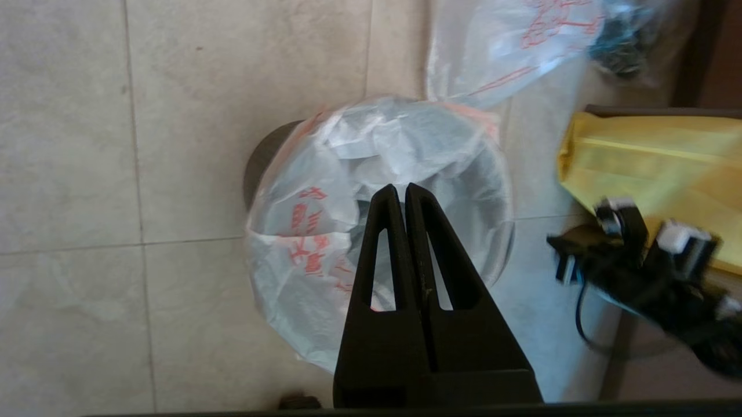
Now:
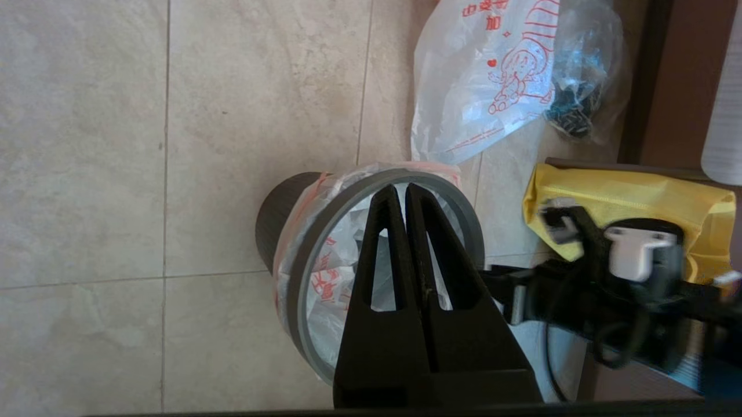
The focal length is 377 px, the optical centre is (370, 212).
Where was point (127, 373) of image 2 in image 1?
[110, 349]
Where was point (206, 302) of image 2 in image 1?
[193, 272]
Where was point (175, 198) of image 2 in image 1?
[148, 153]
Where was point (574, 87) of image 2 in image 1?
[626, 15]
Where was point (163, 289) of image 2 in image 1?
[142, 258]
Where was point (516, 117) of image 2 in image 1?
[554, 53]
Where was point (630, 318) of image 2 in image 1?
moved
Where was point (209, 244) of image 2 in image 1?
[192, 206]
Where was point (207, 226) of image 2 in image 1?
[187, 185]
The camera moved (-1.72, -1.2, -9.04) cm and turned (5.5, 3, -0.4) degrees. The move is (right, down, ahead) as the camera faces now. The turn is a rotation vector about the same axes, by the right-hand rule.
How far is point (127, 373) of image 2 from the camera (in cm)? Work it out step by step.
Same point in image 1: (110, 349)
Lens distortion: small
Corrected for the turn = (110, 349) rotated by (-5.5, -3, 0.4) degrees = (67, 396)
Disparity in x = 67 − 127 = -60 px
Pixels from centre = 67 − 370 = -303 px
Depth = (focal length × move right − pixels from centre × move ahead) ÷ disparity = (377 × (-1.72) − (-303) × (-9.04)) ÷ (-60) = (-648.44 − 2739.12) ÷ (-60) = -3387.56 ÷ (-60) = 56.5 cm
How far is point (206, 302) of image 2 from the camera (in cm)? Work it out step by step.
Same point in image 1: (193, 272)
Lens distortion: small
Corrected for the turn = (193, 272) rotated by (-5.5, -3, 0.4) degrees = (164, 311)
Disparity in x = 164 − 206 = -42 px
Pixels from centre = 164 − 370 = -206 px
Depth = (focal length × move right − pixels from centre × move ahead) ÷ disparity = (377 × (-1.72) − (-206) × (-9.04)) ÷ (-42) = (-648.44 − 1862.24) ÷ (-42) = -2510.68 ÷ (-42) = 59.8 cm
